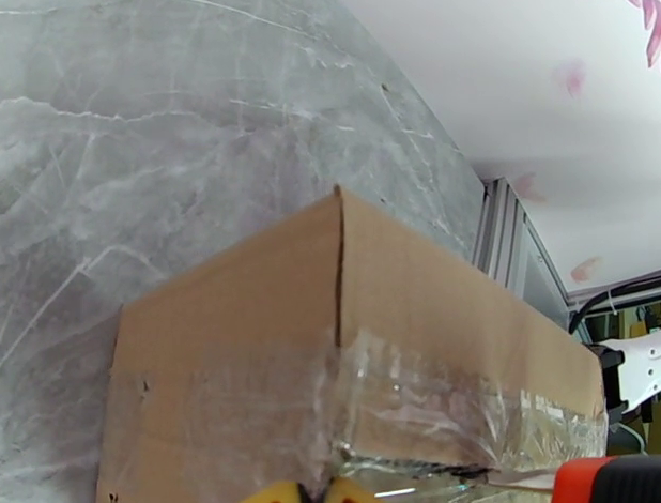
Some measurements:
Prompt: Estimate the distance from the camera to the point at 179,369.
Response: 13.9 cm

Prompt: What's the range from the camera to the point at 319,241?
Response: 10.4 cm

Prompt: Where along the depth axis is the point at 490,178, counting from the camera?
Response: 62.5 cm

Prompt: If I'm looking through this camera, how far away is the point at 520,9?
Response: 43.2 cm

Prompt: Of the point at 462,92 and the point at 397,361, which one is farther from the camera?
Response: the point at 462,92

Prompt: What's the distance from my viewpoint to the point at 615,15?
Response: 38.1 cm

